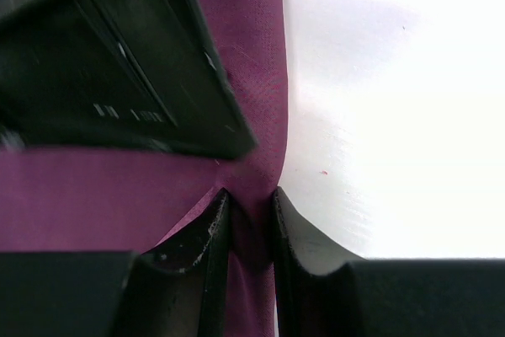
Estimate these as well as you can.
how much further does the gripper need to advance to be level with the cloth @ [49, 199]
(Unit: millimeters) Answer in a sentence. Along the gripper's pointing direction, the cloth @ [49, 199] lies ahead of the fingertips by 17 mm.
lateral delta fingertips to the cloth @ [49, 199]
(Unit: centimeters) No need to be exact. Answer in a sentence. The left/right gap between the gripper fingers and the cloth @ [49, 199] measures 11 cm left.
